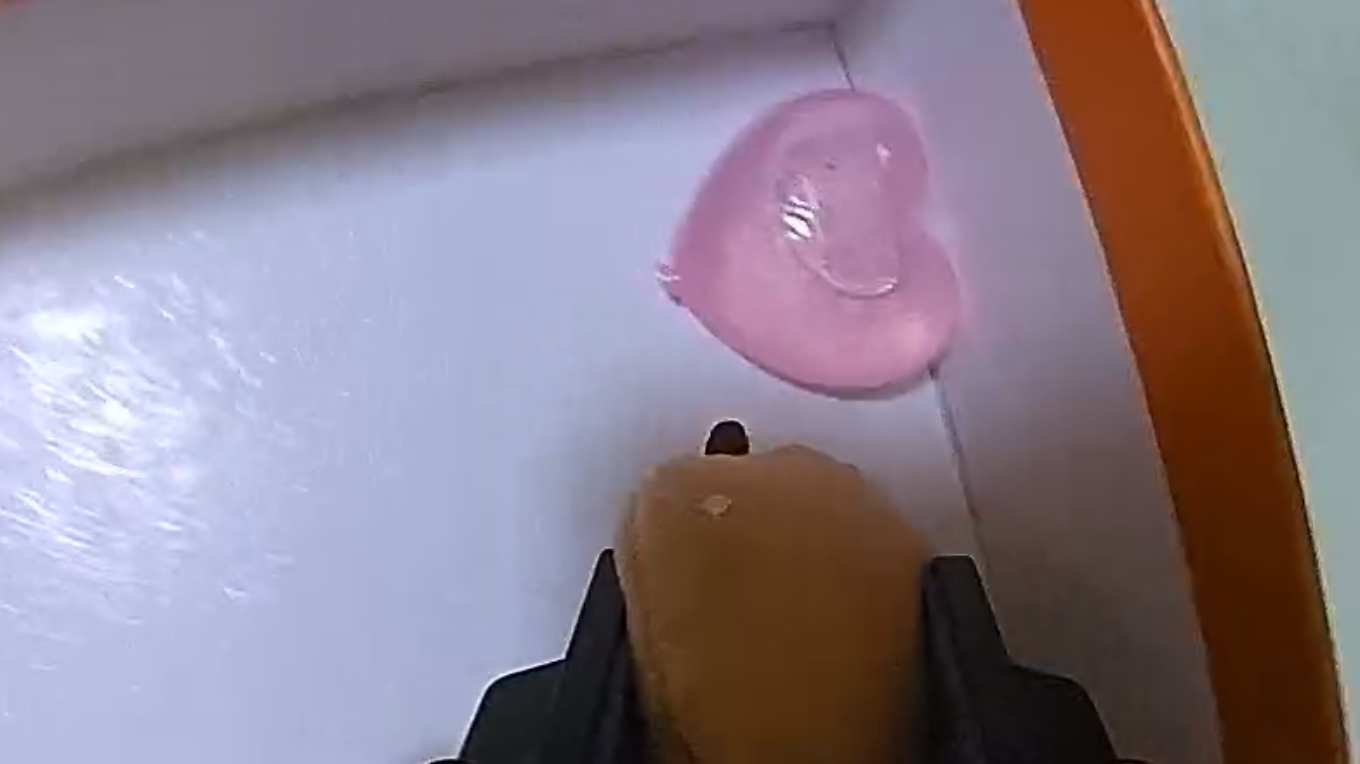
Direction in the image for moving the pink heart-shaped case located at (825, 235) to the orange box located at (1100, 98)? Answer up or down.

up

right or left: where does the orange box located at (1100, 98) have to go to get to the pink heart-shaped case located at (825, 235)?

left

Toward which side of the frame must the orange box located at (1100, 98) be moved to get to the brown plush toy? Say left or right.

left

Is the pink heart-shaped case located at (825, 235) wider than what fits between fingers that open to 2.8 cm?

Yes.

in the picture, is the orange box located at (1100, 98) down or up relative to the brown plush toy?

up

